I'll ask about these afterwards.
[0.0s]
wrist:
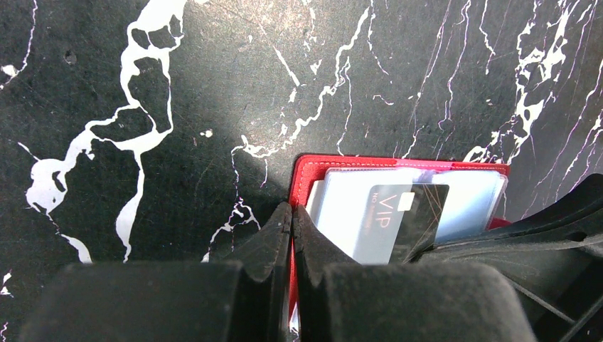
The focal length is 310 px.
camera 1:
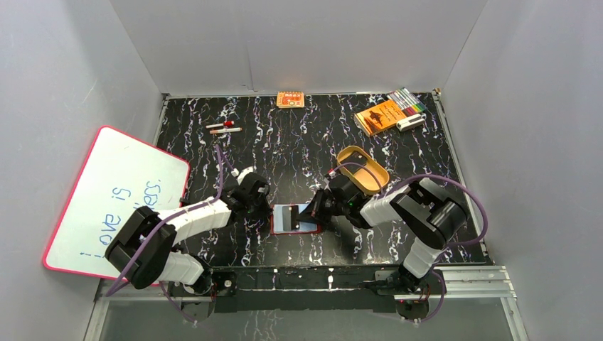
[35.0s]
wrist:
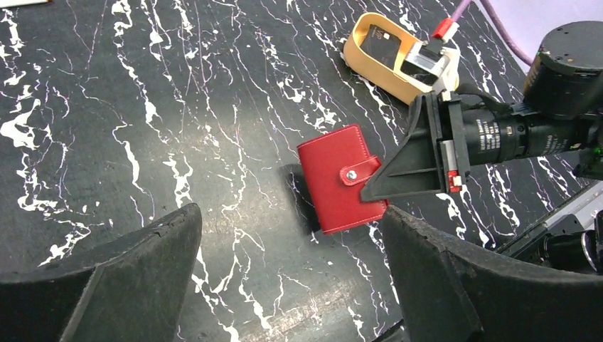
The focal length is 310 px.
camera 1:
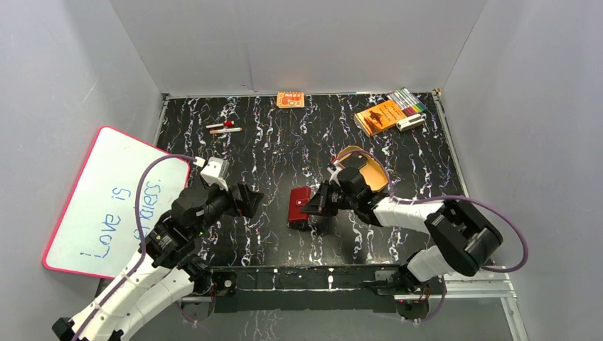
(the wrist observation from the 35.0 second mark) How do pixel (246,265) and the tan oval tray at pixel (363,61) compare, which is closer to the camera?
Pixel (246,265) is closer.
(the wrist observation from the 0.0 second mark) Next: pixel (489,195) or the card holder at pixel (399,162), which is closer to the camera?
That would be the card holder at pixel (399,162).
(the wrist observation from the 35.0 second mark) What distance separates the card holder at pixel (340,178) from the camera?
I'd estimate 328 mm.
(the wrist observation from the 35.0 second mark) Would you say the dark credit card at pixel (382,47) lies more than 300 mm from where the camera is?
Yep.
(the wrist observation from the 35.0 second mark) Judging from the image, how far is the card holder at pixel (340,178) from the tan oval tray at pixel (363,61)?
Around 217 mm, point to point.
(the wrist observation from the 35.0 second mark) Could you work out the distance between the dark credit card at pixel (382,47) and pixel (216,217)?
Just about 360 mm.
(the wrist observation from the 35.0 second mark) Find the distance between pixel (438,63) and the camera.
308 mm or so.
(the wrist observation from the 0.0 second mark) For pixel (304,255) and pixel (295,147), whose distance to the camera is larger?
I think pixel (295,147).
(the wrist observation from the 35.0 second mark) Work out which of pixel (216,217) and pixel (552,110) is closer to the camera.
Pixel (552,110).
